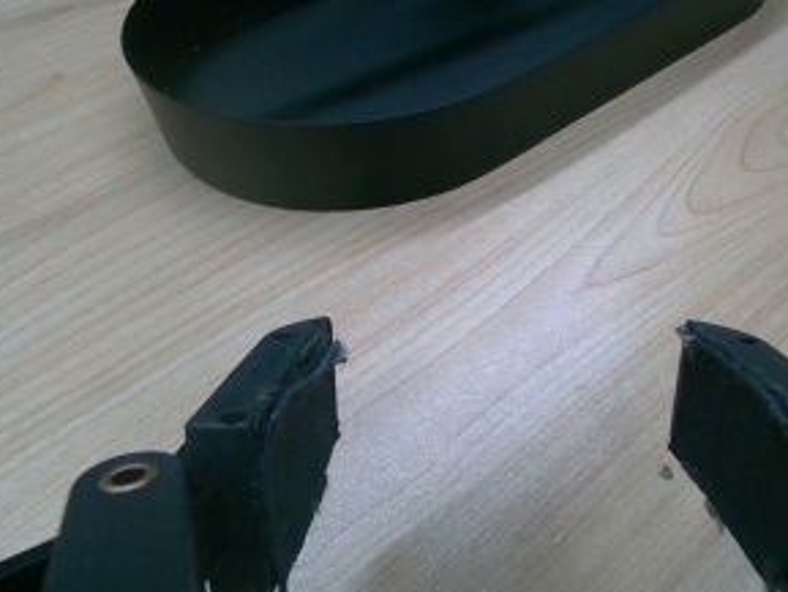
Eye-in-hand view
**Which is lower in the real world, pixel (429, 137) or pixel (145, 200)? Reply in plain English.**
It's pixel (145, 200).

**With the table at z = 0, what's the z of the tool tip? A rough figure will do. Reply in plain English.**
I'd estimate 3 cm.

